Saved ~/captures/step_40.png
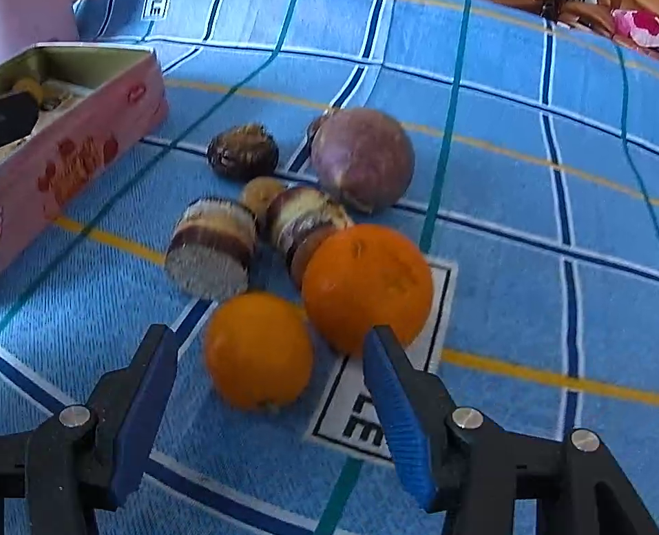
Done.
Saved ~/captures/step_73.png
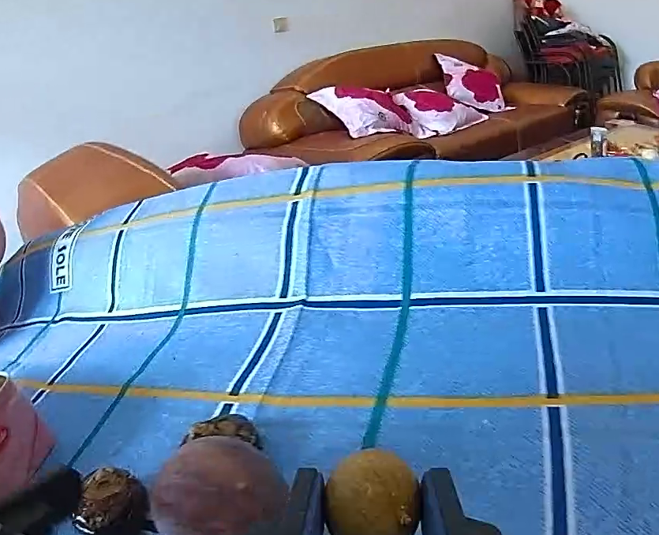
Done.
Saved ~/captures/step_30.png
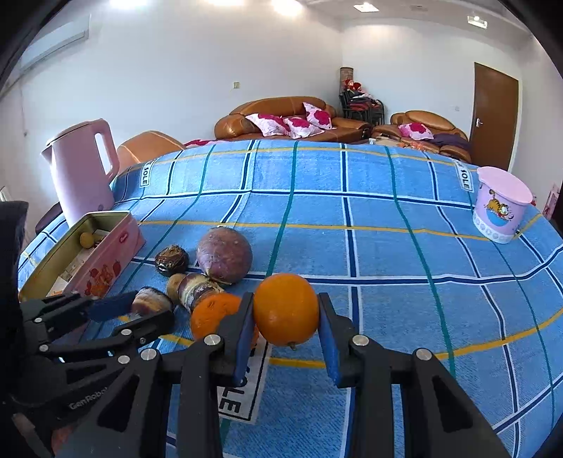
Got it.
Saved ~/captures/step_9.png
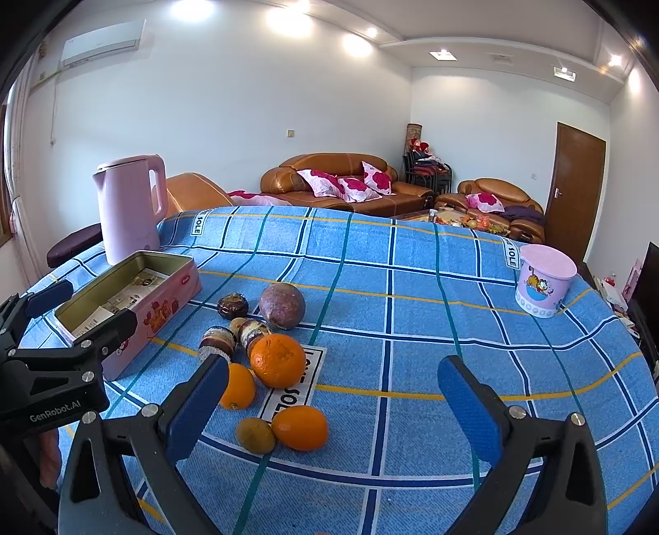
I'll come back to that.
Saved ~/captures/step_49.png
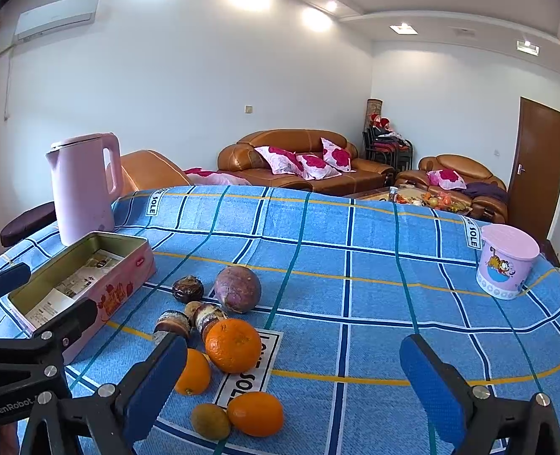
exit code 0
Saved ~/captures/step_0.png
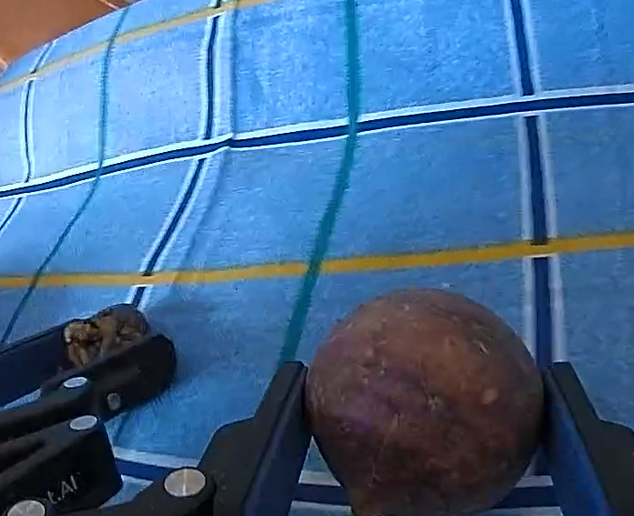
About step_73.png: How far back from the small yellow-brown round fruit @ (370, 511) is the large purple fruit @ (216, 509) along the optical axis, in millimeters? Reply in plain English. Around 31 millimeters, I think.
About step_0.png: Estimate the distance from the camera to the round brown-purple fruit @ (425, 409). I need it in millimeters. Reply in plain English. The round brown-purple fruit @ (425, 409) sits about 92 millimeters away.
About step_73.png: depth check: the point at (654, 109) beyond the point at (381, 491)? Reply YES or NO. YES.
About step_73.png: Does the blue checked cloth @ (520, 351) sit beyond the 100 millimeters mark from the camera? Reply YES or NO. YES.
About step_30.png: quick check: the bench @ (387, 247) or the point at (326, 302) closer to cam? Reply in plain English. The nearer one is the point at (326, 302).
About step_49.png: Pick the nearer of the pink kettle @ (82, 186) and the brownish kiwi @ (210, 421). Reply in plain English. The brownish kiwi is closer to the camera.
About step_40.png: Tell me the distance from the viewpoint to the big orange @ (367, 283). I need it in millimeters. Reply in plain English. Roughly 134 millimeters from the viewpoint.
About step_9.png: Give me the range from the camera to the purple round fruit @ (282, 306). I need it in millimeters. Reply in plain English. Roughly 247 millimeters from the viewpoint.
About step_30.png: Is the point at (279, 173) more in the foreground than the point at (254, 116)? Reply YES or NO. YES.
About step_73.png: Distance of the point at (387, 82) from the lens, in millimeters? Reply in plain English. Close to 2592 millimeters.
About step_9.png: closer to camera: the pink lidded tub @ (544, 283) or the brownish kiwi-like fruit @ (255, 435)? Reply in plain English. The brownish kiwi-like fruit, by the look of it.
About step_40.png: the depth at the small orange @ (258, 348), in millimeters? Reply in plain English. 124 millimeters, roughly.
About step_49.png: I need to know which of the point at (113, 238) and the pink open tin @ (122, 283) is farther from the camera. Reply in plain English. Farther: the point at (113, 238)
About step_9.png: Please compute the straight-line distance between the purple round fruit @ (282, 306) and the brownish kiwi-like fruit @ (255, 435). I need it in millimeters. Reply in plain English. approx 131 millimeters
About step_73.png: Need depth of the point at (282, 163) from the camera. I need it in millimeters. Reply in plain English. About 1543 millimeters.
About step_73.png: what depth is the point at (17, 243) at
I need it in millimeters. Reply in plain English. Depth: 1890 millimeters.
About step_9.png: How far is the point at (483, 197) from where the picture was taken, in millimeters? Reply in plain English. Looks like 2730 millimeters.
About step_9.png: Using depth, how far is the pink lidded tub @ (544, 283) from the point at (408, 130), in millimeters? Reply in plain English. It comes to 4510 millimeters.
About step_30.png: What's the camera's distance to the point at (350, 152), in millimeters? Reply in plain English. That's 306 millimeters.
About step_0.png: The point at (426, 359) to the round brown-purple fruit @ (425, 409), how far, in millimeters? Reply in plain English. I get 9 millimeters.
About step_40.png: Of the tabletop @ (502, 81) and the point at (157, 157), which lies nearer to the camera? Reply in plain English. The point at (157, 157) is closer to the camera.
